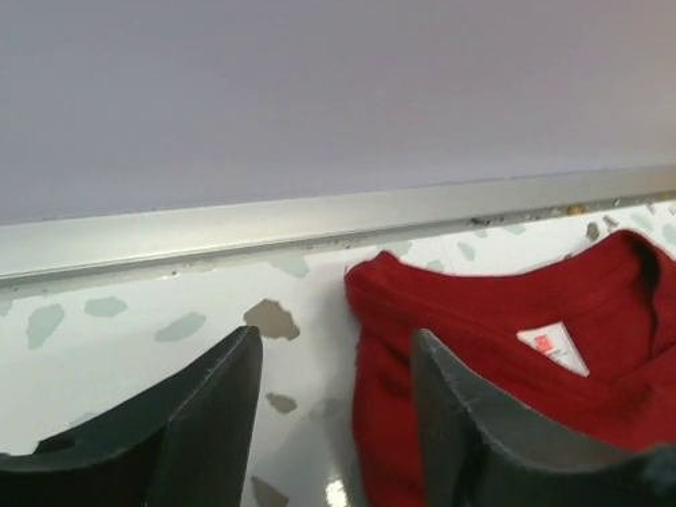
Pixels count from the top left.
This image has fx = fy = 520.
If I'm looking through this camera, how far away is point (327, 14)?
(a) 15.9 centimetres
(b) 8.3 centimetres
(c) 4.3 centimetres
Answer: (a) 15.9 centimetres
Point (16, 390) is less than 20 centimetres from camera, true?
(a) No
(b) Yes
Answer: (b) Yes
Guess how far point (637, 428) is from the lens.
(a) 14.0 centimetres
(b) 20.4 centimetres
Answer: (b) 20.4 centimetres
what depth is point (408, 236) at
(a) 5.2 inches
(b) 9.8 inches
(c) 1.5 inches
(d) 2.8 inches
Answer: (b) 9.8 inches
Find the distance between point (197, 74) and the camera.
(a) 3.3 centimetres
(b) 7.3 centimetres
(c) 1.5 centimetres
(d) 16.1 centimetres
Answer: (d) 16.1 centimetres
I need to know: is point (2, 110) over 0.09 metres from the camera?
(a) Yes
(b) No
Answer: (a) Yes
